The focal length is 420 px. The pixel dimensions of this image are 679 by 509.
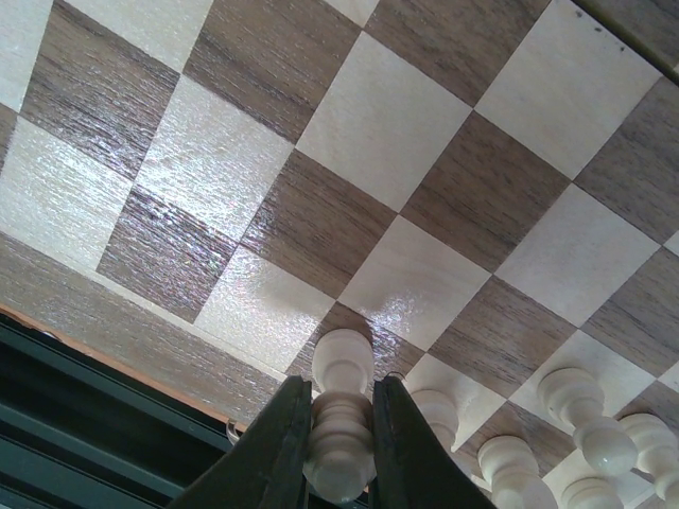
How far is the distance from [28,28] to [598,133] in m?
0.133

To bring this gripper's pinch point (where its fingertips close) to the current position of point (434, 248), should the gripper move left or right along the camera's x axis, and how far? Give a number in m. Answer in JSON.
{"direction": "right", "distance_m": 0.024}

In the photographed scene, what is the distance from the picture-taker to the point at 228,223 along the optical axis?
0.109 metres

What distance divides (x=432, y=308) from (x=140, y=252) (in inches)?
3.20

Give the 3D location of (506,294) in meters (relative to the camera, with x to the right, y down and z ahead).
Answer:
(0.045, 0.011, 0.112)

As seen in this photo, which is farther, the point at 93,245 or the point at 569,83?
the point at 93,245

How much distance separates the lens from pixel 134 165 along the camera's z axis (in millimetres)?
104

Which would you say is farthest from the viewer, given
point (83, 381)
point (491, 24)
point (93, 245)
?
point (83, 381)

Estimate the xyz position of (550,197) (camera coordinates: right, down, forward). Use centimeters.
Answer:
(5.2, -1.4, 10.2)

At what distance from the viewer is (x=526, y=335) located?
0.117m

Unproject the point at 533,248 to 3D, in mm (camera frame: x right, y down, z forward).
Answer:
(50, -1, 107)

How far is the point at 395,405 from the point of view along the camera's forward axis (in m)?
0.073

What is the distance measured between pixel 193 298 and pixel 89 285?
1.19 inches

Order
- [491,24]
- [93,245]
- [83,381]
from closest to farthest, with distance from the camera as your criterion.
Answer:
1. [491,24]
2. [93,245]
3. [83,381]

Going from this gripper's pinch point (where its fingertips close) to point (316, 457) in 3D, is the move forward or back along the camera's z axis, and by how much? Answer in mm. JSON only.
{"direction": "back", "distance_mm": 18}

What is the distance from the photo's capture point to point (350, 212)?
106mm

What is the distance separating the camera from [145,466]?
0.590ft

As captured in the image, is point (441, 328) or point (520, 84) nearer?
point (520, 84)

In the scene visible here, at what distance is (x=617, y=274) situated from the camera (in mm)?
108

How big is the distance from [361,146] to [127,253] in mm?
70

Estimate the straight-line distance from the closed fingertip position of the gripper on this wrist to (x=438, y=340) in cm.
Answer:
3.7

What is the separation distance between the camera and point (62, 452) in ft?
0.578

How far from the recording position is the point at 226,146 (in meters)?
0.101

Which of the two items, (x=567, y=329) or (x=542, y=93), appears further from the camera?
(x=567, y=329)

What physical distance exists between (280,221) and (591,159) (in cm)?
7.7

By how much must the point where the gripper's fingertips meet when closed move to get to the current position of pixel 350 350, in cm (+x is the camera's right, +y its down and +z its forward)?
(0.2, -0.8, 1.7)
